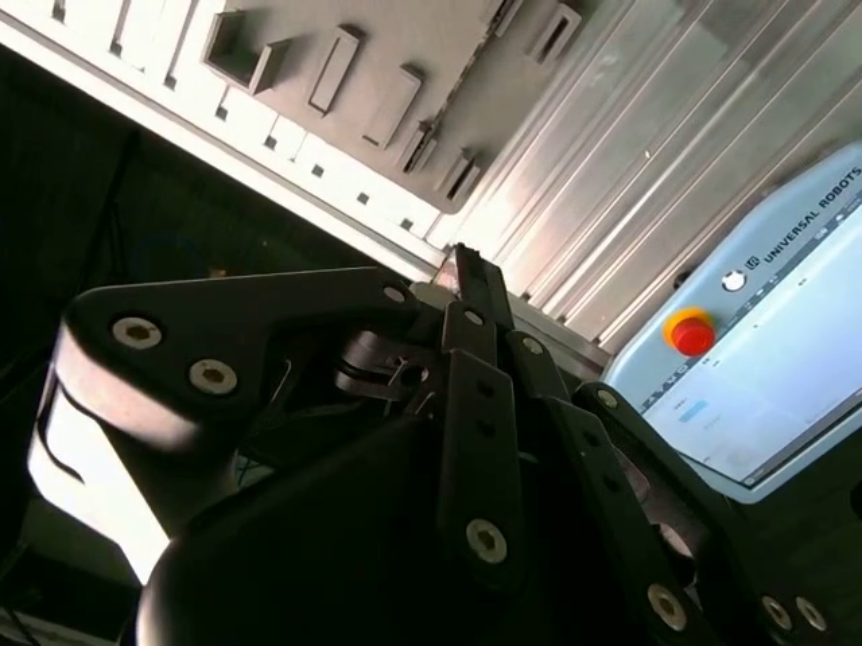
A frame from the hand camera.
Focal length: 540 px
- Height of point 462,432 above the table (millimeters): 339
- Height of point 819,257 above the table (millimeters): 33
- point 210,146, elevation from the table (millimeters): 0
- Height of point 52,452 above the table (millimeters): 344
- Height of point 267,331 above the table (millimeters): 330
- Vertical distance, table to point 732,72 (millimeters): 0
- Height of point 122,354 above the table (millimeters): 348
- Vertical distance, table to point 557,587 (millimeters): 357
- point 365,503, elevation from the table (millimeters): 354
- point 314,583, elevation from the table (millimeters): 368
